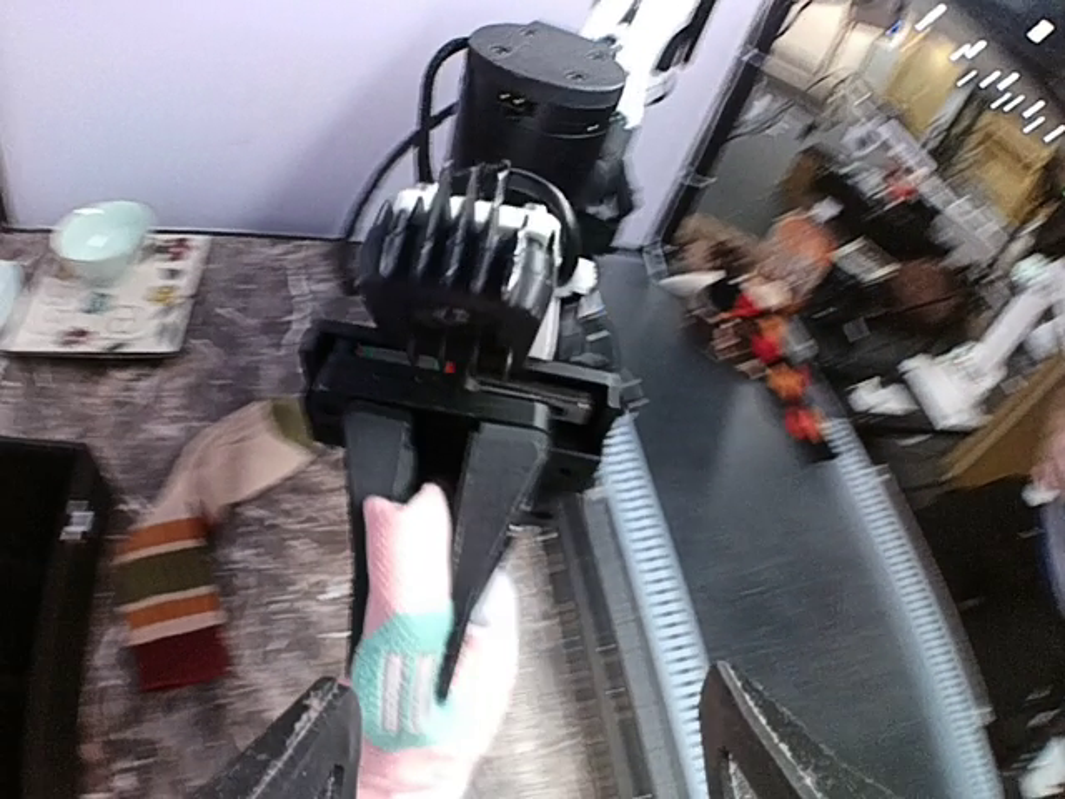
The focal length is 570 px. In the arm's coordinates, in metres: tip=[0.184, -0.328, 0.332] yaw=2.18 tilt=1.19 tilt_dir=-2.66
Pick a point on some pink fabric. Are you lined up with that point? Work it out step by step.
Pink fabric: pixel (408, 536)
Spot straight below the gripper: (458, 752)
Gap right in the picture: about -0.023 m
Gap up in the picture: about 0.047 m
Picture right, in the arm's axes = (cos(yaw), sin(yaw)) = (cos(2.18), sin(2.18)) = (-0.572, 0.820)
Picture up, in the arm's axes = (-sin(yaw), cos(yaw)) = (-0.820, -0.572)
Move = gap right * picture right + gap up * picture up = -0.023 * (-0.572, 0.820) + 0.047 * (-0.820, -0.572) = (-0.025, -0.046) m
New position = tip + move = (0.184, -0.328) + (-0.025, -0.046) = (0.159, -0.374) m
Length of the move = sqrt((-0.025)^2 + (-0.046)^2) = 0.052 m
Lined up (within 0.02 m)? 0.052 >= 0.02, so no
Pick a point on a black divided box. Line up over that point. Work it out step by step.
Black divided box: pixel (54, 490)
Spot straight below the gripper: (458, 752)
Gap right in the picture: about -0.295 m
Gap up in the picture: about 0.159 m
Picture right, in the arm's axes = (cos(yaw), sin(yaw)) = (cos(2.18), sin(2.18)) = (-0.572, 0.820)
Picture up, in the arm's axes = (-sin(yaw), cos(yaw)) = (-0.820, -0.572)
Move = gap right * picture right + gap up * picture up = -0.295 * (-0.572, 0.820) + 0.159 * (-0.820, -0.572) = (0.038, -0.333) m
New position = tip + move = (0.184, -0.328) + (0.038, -0.333) = (0.222, -0.661) m
Length of the move = sqrt(0.038^2 + (-0.333)^2) = 0.335 m
Lined up before the move (within 0.02 m)? 0.335 >= 0.02, so no
